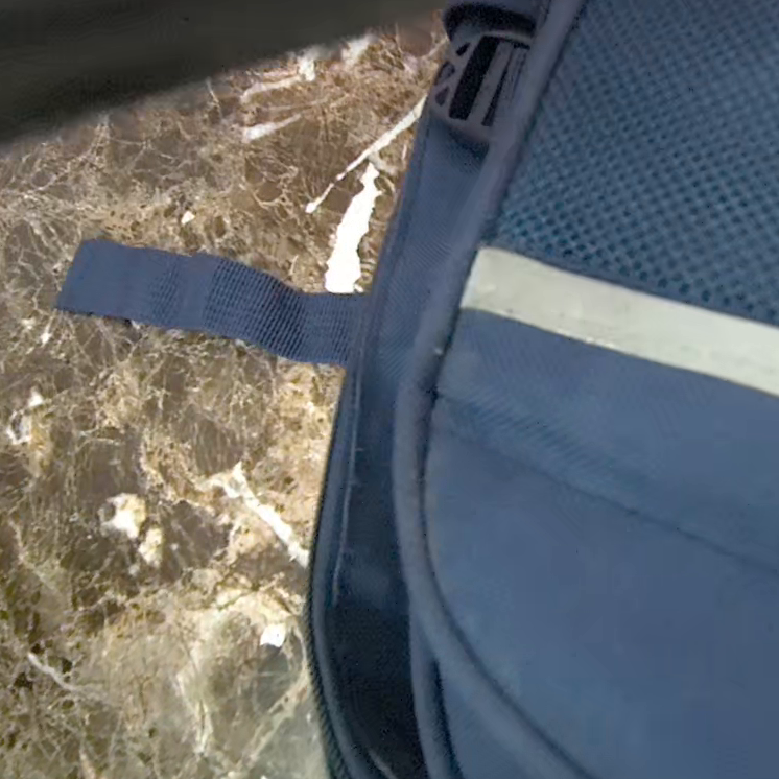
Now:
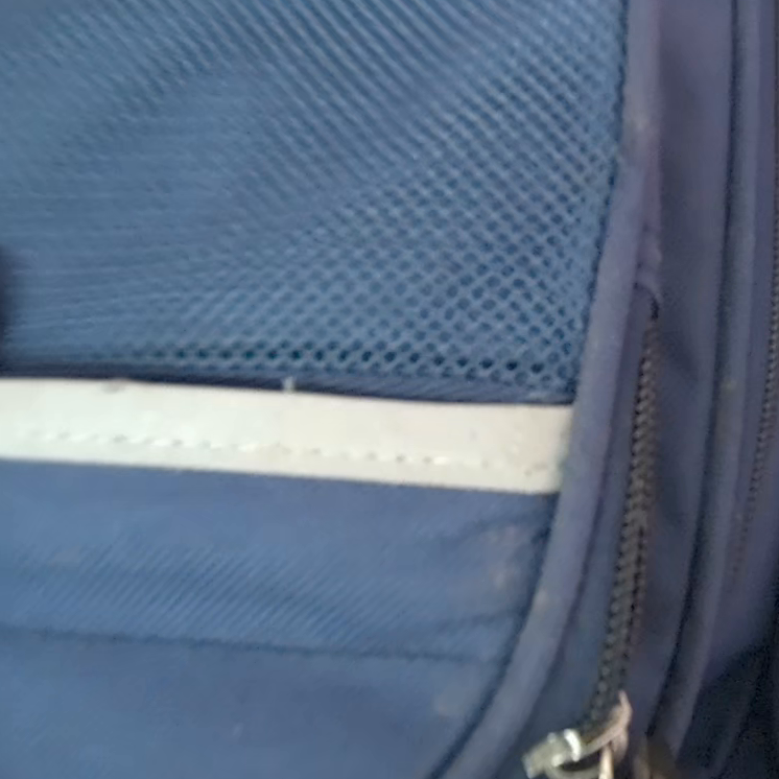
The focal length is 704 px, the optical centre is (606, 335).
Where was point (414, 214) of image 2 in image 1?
out of view
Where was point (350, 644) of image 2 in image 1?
out of view
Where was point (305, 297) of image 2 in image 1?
out of view
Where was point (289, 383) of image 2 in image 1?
out of view
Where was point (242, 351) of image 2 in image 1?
out of view
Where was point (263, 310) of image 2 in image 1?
out of view
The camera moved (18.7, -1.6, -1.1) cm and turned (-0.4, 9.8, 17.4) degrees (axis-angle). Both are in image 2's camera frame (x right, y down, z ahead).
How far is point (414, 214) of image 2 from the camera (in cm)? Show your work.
Same point in image 1: out of view, so can't triangulate
Estimated depth ≈ 8.7 cm
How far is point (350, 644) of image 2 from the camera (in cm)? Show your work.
Same point in image 1: out of view, so can't triangulate
Estimated depth ≈ 7.8 cm
